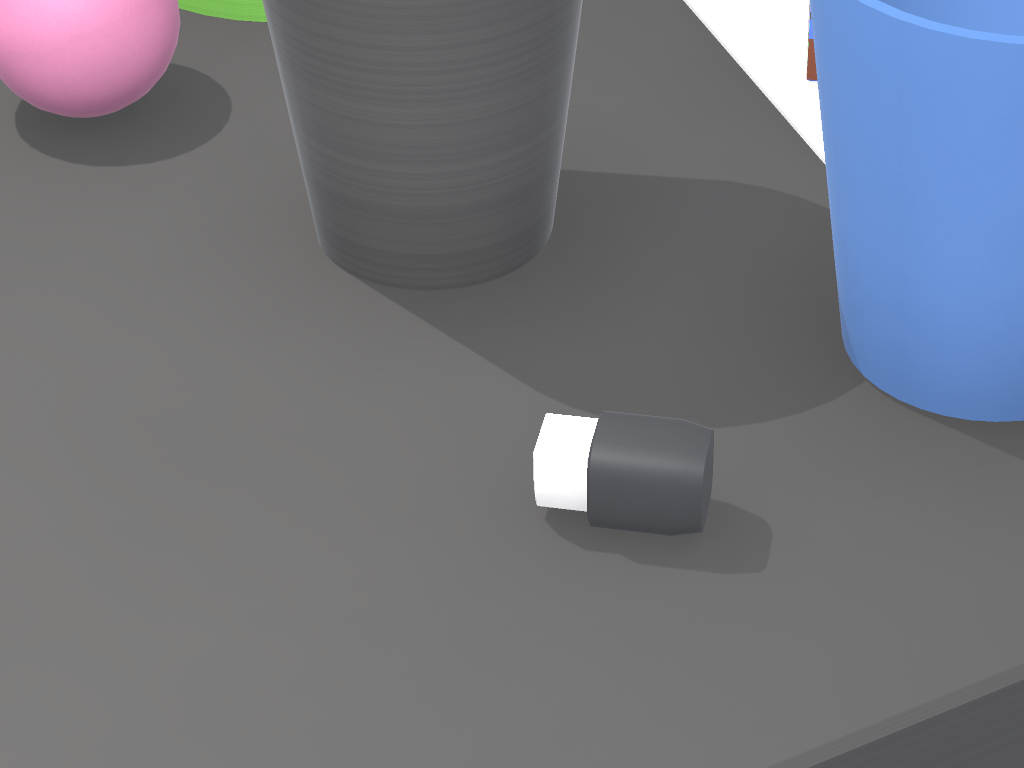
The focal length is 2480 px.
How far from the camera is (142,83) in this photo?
60.9 centimetres

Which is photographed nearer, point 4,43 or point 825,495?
point 825,495

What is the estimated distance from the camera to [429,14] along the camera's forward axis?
1.664 feet

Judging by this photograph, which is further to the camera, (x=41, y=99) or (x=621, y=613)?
(x=41, y=99)

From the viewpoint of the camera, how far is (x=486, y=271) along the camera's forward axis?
55.9 centimetres

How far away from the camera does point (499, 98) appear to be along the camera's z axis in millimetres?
527

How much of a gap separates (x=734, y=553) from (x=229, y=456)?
107 millimetres

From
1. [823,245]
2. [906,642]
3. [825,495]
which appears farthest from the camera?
[823,245]

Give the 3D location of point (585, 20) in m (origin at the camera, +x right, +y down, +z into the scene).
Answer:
(0.020, -0.097, 0.659)

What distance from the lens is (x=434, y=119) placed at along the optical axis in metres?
0.526

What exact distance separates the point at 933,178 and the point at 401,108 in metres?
0.116

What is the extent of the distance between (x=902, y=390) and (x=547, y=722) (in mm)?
119

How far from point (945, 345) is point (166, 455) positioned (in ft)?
0.529

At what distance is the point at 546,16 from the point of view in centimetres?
52.2

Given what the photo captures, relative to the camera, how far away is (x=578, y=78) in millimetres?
634

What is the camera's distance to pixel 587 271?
1.851 feet

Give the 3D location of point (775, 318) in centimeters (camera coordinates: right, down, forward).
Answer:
(5.8, -1.4, 54.8)

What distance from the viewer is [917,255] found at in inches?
19.32

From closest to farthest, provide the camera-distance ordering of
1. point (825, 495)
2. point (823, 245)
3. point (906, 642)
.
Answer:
point (906, 642) → point (825, 495) → point (823, 245)

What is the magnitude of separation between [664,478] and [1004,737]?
80 mm

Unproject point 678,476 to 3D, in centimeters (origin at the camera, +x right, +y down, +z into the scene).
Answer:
(3.2, 1.8, 47.7)

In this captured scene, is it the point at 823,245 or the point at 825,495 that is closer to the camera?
the point at 825,495

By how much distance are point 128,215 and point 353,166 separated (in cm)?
7.4
